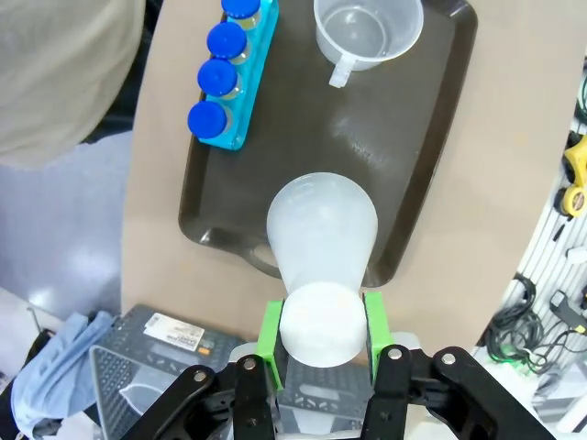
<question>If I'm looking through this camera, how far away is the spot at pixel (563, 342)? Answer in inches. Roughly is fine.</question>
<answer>25 in</answer>
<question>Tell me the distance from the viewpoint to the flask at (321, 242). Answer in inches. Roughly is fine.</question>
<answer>7 in</answer>
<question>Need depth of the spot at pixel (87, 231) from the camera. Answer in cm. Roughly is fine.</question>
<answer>146 cm</answer>
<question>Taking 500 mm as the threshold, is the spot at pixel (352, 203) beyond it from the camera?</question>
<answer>no</answer>
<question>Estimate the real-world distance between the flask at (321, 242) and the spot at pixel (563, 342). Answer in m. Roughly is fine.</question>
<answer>0.88 m</answer>
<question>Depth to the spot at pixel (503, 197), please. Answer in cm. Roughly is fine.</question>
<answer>41 cm</answer>
